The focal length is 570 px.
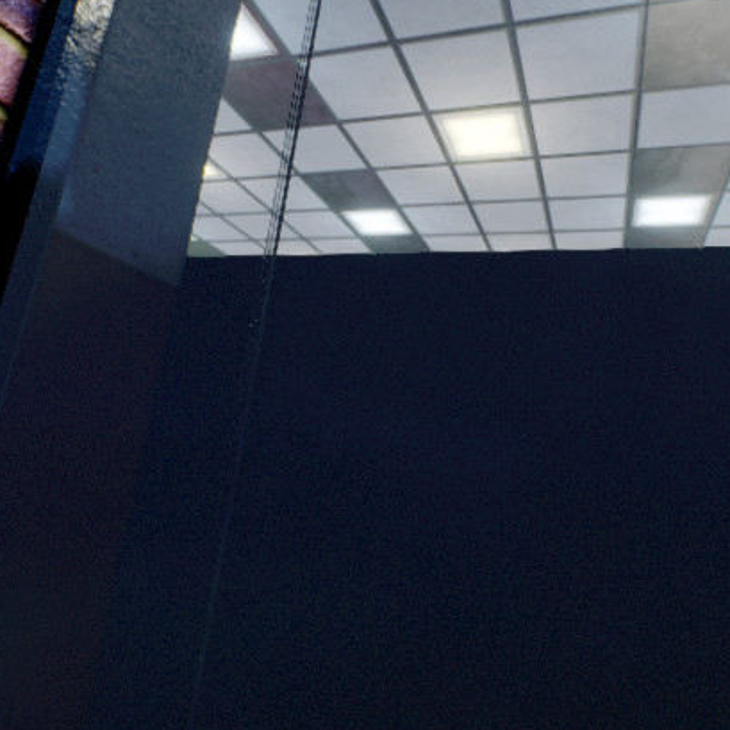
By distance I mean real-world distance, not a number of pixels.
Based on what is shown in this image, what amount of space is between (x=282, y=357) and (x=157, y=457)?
0.33 meters

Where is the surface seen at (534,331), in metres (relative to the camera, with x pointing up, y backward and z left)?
(0.06, -0.95, -0.29)

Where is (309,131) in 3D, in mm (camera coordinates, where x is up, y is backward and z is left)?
(2324, -5521, 534)

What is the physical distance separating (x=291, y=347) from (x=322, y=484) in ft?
0.88

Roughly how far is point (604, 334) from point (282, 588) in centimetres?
69

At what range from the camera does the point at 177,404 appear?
1195 mm

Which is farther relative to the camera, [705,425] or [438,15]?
[438,15]

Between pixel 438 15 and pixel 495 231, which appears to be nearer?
pixel 438 15

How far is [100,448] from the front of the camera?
110 cm

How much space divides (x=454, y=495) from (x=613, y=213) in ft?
20.7

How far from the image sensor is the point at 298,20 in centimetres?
407

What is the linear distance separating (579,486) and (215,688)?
704 mm

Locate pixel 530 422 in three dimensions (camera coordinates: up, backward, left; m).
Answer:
(-0.09, -0.92, -0.27)

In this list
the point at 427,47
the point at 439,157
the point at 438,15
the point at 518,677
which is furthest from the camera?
the point at 439,157

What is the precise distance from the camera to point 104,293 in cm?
108

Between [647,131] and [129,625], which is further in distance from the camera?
[647,131]

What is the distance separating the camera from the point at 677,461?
83cm

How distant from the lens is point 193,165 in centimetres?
126

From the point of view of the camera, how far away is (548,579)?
87 cm

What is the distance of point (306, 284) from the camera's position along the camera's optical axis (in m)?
1.14

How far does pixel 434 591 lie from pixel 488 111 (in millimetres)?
4749

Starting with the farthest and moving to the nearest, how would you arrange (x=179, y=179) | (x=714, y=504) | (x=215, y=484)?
(x=179, y=179)
(x=215, y=484)
(x=714, y=504)

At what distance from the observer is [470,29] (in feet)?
12.8
